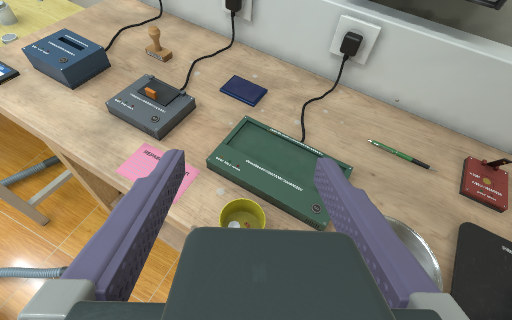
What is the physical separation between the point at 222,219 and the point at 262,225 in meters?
0.06

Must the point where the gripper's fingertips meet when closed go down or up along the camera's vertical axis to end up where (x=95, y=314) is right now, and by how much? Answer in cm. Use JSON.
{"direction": "down", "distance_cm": 2.8}

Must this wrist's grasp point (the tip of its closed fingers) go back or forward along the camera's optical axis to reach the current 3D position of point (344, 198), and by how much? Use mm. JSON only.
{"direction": "back", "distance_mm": 44}

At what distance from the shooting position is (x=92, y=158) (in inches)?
19.10

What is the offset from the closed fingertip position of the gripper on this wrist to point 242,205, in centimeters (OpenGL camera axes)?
(-1.8, -6.8, -25.9)

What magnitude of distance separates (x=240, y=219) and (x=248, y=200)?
46 millimetres

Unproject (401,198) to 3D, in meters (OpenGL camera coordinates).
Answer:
(0.262, -0.069, -0.486)

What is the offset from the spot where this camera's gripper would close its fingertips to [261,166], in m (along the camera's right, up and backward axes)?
(0.013, -0.008, -0.300)

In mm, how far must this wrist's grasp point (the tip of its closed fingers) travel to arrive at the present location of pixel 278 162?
319

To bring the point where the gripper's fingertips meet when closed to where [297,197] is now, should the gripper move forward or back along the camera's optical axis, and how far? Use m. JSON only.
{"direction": "forward", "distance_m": 0.271}

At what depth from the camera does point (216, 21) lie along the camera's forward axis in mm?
720

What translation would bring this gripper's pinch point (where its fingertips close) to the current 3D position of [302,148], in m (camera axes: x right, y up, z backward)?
(0.090, 0.025, -0.337)

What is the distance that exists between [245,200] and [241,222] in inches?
1.77

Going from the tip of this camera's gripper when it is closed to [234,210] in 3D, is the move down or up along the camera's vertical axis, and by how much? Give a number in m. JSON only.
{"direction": "down", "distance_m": 0.078}

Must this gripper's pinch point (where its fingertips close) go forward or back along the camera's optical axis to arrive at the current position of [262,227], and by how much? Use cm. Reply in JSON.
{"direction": "forward", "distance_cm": 25.1}

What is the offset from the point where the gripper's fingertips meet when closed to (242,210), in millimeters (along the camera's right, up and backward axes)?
(-19, -79, -274)

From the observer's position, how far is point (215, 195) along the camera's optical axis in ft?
1.51

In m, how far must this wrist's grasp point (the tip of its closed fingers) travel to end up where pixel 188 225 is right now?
0.30

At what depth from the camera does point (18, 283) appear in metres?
1.13

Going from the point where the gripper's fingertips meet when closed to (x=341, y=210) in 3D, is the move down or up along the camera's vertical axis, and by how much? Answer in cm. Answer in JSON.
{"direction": "down", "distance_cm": 1.9}
